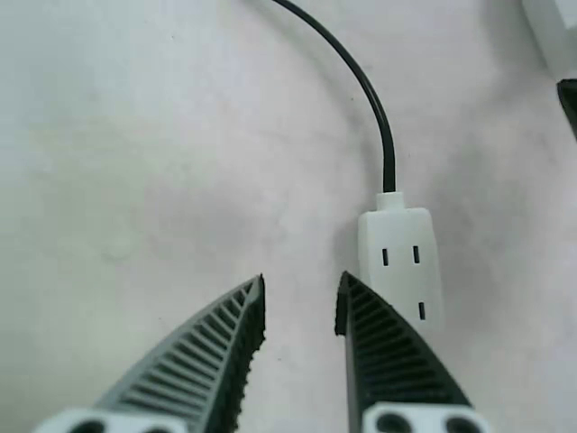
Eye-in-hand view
Of pixel (361, 313) and the white outlet socket @ (400, 271), the one with the larger depth is the white outlet socket @ (400, 271).
The camera depth at pixel (178, 347) is 9cm.
Measured from the camera, pixel (409, 39) is 18cm away.
Pixel (342, 46) has a depth from the camera of 17cm.
The image puts pixel (22, 115) at a depth of 19cm.
Pixel (456, 78) has a depth from the camera of 17cm.
Measured from the camera, pixel (324, 334) is 18cm away.
